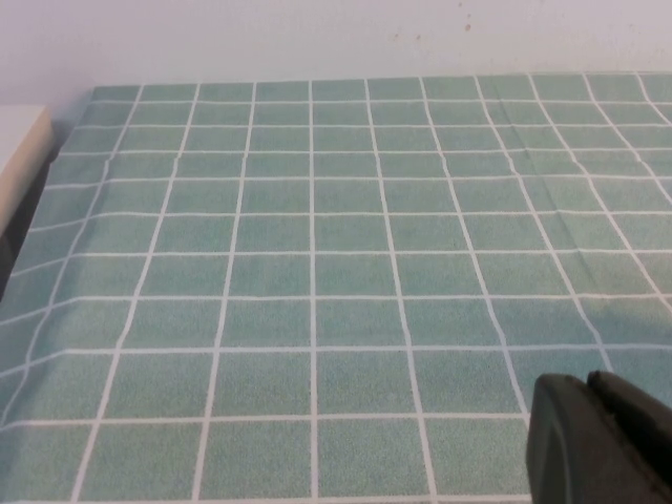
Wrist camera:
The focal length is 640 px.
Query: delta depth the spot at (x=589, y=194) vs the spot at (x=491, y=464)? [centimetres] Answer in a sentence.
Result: The depth of the spot at (x=589, y=194) exceeds that of the spot at (x=491, y=464) by 18.4 cm.
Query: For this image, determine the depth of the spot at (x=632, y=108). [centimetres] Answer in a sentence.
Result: The spot at (x=632, y=108) appears at a camera distance of 59.3 cm.
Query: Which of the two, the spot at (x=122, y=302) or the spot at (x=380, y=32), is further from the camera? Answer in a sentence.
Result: Checking the spot at (x=122, y=302) against the spot at (x=380, y=32), the farther from the camera turns out to be the spot at (x=380, y=32).
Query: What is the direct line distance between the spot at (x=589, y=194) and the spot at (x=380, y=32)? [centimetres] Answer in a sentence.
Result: Between the spot at (x=589, y=194) and the spot at (x=380, y=32), the distance is 25.3 cm.
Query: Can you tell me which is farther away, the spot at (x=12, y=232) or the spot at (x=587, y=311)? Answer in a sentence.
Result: Looking at the spot at (x=12, y=232) and the spot at (x=587, y=311), the one further back is the spot at (x=12, y=232).
